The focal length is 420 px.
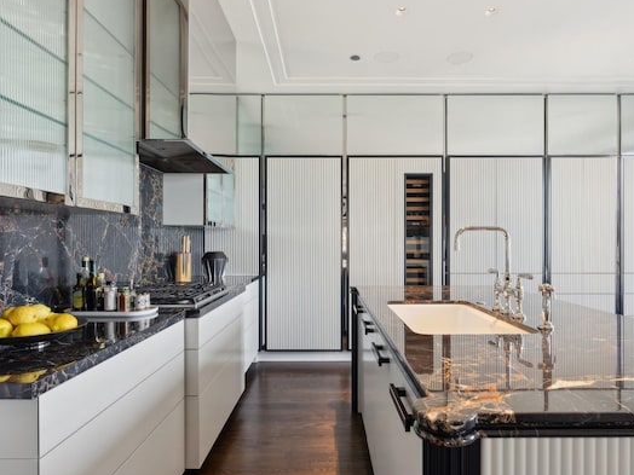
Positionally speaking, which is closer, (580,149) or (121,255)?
(121,255)

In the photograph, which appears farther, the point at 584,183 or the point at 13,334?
the point at 584,183

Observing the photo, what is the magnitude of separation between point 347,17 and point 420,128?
5.25 ft

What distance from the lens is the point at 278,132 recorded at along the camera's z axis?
4.39 metres

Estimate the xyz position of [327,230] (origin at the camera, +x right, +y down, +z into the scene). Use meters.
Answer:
(0.11, -0.07, 4.34)

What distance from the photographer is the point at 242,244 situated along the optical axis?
171 inches

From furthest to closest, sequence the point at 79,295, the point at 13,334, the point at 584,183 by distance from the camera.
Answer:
the point at 584,183, the point at 79,295, the point at 13,334

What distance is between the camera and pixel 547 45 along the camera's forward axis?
11.3ft

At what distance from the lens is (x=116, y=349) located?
1335 millimetres

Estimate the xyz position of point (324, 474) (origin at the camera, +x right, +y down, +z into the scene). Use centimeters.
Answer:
(4, 123, 216)

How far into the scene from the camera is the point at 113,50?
75.9 inches

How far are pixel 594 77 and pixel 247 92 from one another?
344 cm

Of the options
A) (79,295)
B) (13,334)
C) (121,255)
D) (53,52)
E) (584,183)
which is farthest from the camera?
(584,183)

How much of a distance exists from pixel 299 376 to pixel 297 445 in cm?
134

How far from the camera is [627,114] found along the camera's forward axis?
4.30m

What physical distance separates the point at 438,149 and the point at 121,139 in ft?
10.6

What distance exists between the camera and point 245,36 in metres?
3.26

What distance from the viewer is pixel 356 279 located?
4.31m

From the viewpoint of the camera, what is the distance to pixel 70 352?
4.08 ft

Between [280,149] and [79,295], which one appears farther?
[280,149]

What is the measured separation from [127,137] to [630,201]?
4.68m

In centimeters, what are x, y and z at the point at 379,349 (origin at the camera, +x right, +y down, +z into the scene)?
(23, 42, 155)

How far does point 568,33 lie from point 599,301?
2.67 meters
